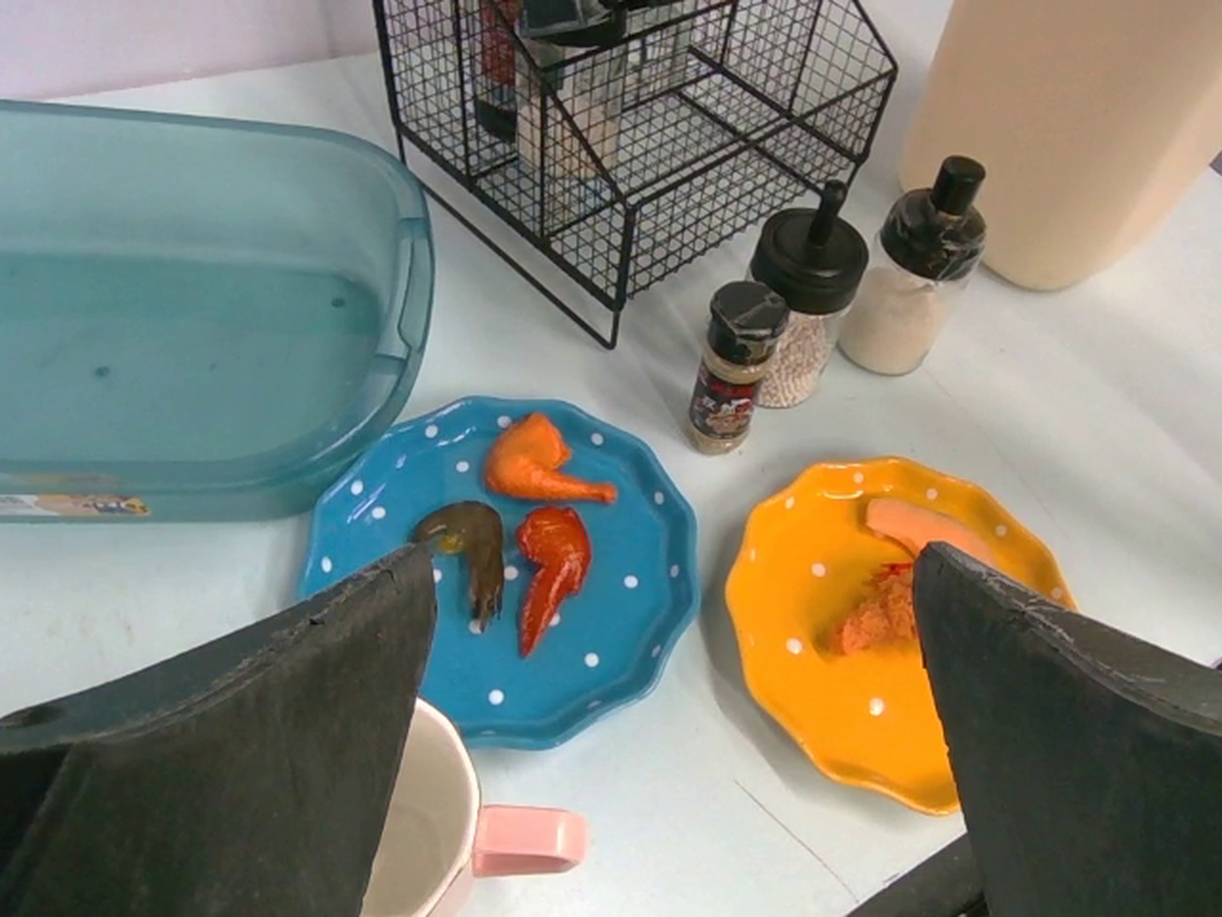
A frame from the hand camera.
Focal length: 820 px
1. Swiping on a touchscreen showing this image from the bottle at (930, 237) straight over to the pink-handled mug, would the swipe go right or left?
Left
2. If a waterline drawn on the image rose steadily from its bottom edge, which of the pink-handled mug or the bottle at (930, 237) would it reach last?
The bottle
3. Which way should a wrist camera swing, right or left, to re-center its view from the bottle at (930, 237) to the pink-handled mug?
Left
